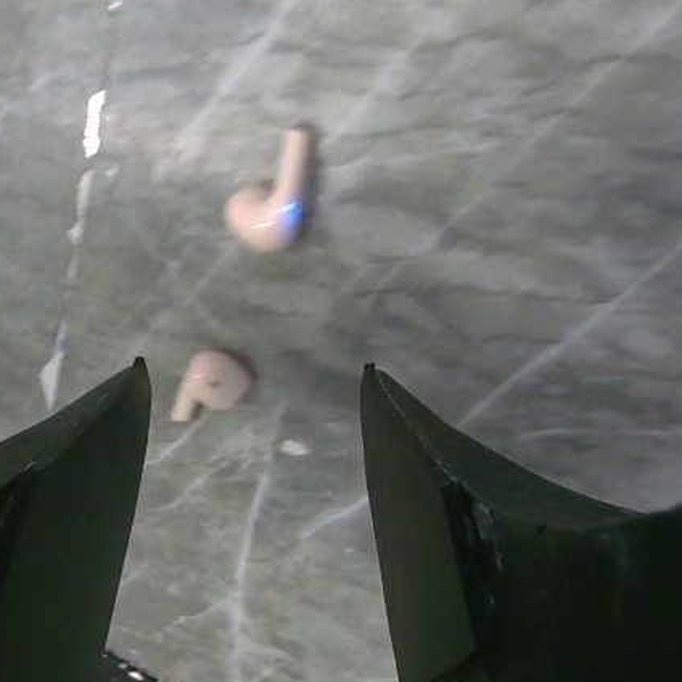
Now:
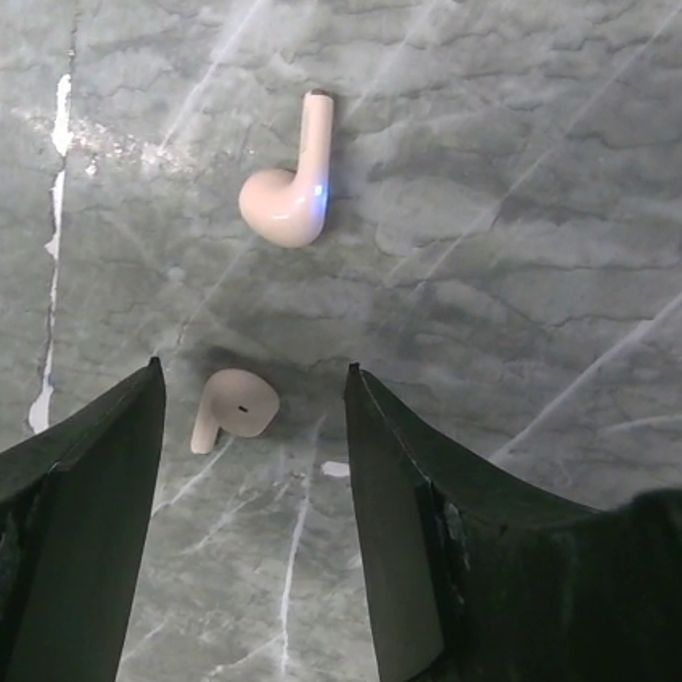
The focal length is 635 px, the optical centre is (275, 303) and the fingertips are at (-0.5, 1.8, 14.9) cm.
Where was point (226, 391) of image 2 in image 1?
[207, 369]
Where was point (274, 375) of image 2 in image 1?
[247, 360]
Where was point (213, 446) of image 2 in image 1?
[192, 416]
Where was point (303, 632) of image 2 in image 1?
[256, 593]
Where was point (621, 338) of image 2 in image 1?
[535, 357]
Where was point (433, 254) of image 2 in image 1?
[384, 270]
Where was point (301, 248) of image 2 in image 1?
[276, 254]
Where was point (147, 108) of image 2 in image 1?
[162, 127]
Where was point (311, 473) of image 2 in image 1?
[271, 450]
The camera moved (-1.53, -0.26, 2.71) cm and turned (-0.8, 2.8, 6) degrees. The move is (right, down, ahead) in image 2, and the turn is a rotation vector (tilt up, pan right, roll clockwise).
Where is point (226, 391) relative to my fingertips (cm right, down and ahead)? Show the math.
In image 1: (207, 369)
Lens distortion: small
Corrected for the turn = (207, 369) rotated by (0.8, -2.8, -6) degrees = (182, 369)
Parallax in x = 182 - 226 = -44 px
Pixels from centre = 182 - 275 = -93 px
Depth = (focal length * move right - pixels from centre * move ahead) / parallax = (635 * (-1.53) - (-93) * 2.71) / (-44) = (-971.55 - (-252.03)) / (-44) = -719.52 / (-44) = 16.4 cm
Right of the camera = (x - centre x) * depth / focal length = (226 - 275) * 16.4 / 635 = -1.3 cm
Down from the camera = (y - centre y) * depth / focal length = (391 - 303) * 16.4 / 635 = 2.3 cm
Offset = (right, down, depth) - fingertips = (-1.3, 2.3, 16.4) - (-0.5, 1.8, 14.9) = (-0.8, 0.5, 1.5) cm
Would the fingertips close on that exact spot? maybe
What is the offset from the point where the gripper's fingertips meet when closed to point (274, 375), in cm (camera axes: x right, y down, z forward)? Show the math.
In image 1: (247, 360)
Lens distortion: small
Corrected for the turn = (247, 360) rotated by (0.8, -2.8, -6) degrees = (222, 355)
Parallax in x = 222 - 274 = -52 px
Pixels from centre = 222 - 275 = -53 px
Depth = (focal length * move right - pixels from centre * move ahead) / parallax = (635 * (-1.53) - (-53) * 2.71) / (-52) = (-971.55 - (-143.63)) / (-52) = -827.92 / (-52) = 15.9 cm
Right of the camera = (x - centre x) * depth / focal length = (274 - 275) * 15.9 / 635 = 0.0 cm
Down from the camera = (y - centre y) * depth / focal length = (375 - 303) * 15.9 / 635 = 1.8 cm
Offset = (right, down, depth) - fingertips = (0.0, 1.8, 15.9) - (-0.5, 1.8, 14.9) = (0.5, 0.0, 1.0) cm
Would the fingertips close on that exact spot? maybe
